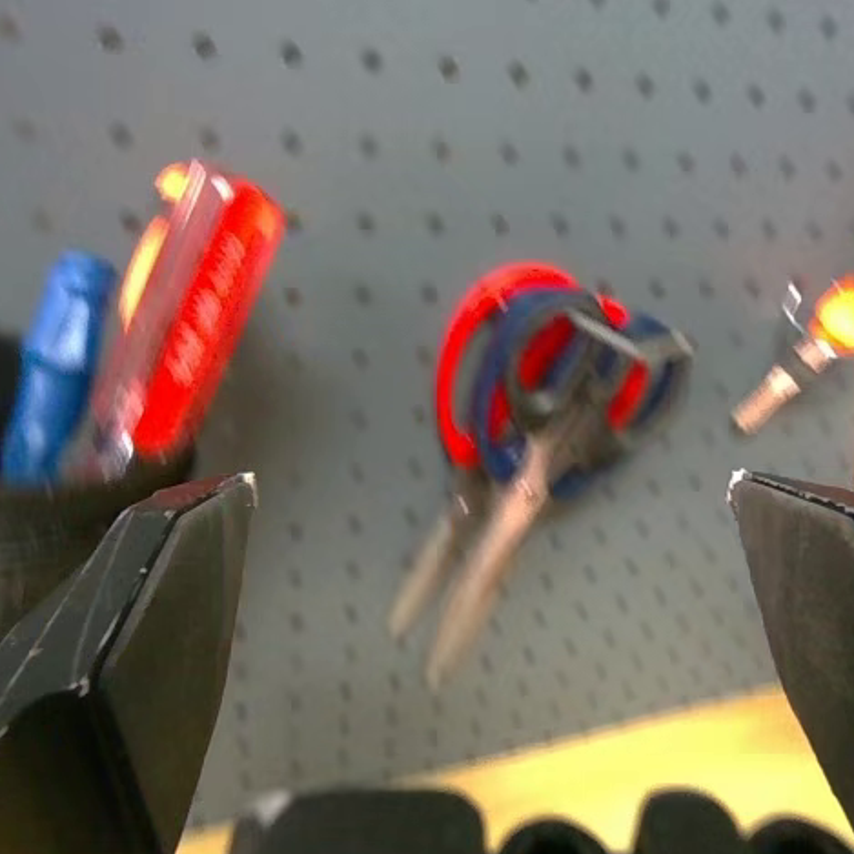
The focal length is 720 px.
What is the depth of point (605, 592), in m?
0.36
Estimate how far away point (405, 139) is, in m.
0.23
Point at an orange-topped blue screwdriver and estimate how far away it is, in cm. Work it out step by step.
Pixel: (48, 370)
Endpoints: (20, 360), (93, 378)
Size in the image = √((93 − 20)² + (378 − 360)²) = 75 px
Physical size ≈ 2.0 cm
Distance = focal length × physical size / size in the image = 720 × 2.0 / 75 = 19.2 cm
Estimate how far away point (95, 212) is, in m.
0.21
